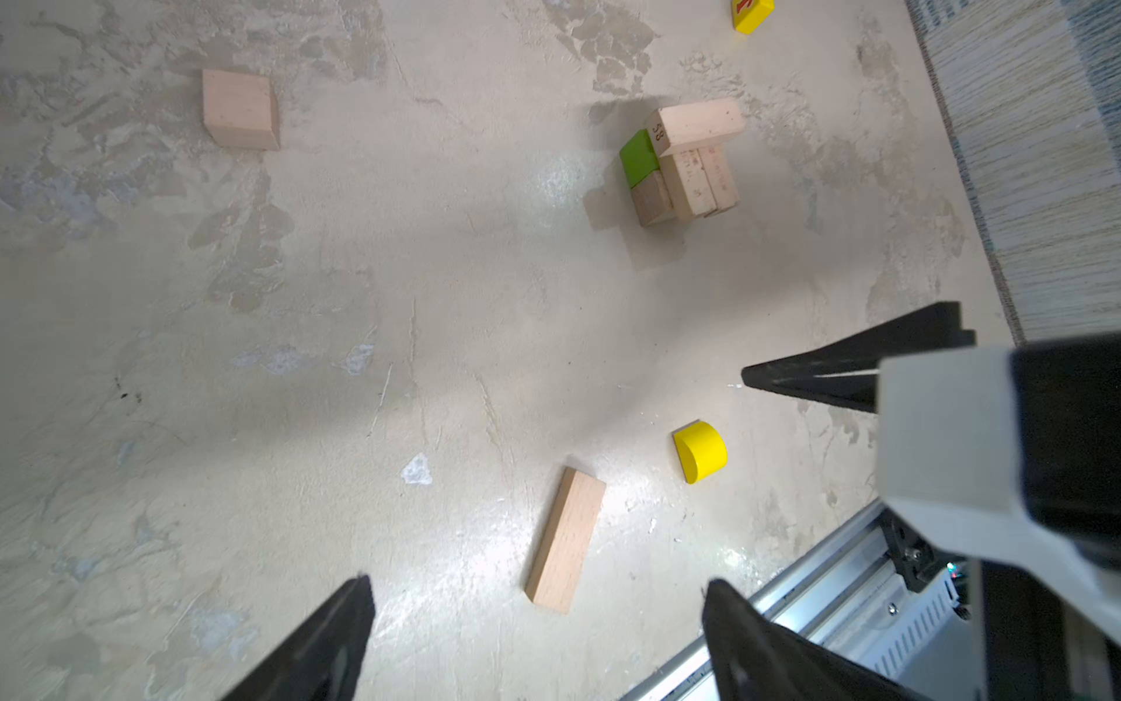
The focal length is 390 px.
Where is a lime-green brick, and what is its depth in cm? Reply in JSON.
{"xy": [640, 159], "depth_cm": 29.4}
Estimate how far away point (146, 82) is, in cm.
20.8
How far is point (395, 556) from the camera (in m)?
0.220
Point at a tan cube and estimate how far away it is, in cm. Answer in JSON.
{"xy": [239, 98], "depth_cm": 20.5}
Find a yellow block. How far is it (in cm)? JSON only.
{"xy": [702, 451], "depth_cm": 28.4}
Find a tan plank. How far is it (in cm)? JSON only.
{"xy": [558, 563], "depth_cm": 23.8}
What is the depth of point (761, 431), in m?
0.329
